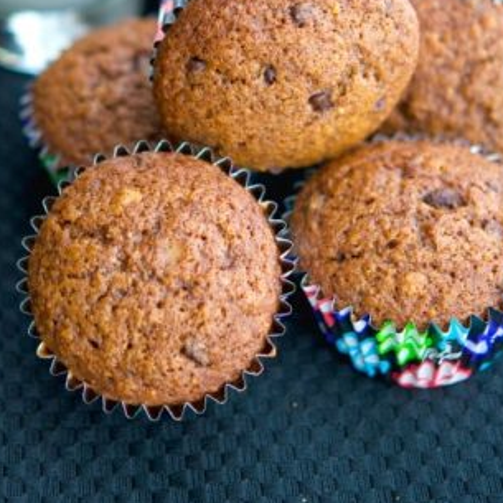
(1) In this image, is the floral patterned cupcake liner near <271, 335> narrower than 3 centimetres?
Solution: No.
(2) Straight-line distance, the muffin near <279, 40> to the floral patterned cupcake liner near <271, 335> (cm)? A rough figure will do. Spell it out.
Solution: Seven centimetres.
(3) what is distance of the muffin near <279, 40> to the camera
I need it in cm. A rough figure will do. Spell it out.
Solution: Forty-four centimetres.
